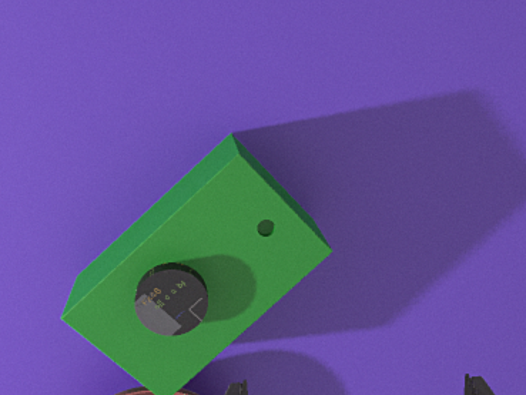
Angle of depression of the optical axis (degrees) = 74
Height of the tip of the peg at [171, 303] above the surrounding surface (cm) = 1.0
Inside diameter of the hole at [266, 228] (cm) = 0.9
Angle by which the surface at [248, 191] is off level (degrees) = 0
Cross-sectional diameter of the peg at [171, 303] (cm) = 3.6
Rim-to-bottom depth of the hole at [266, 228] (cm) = 0.4
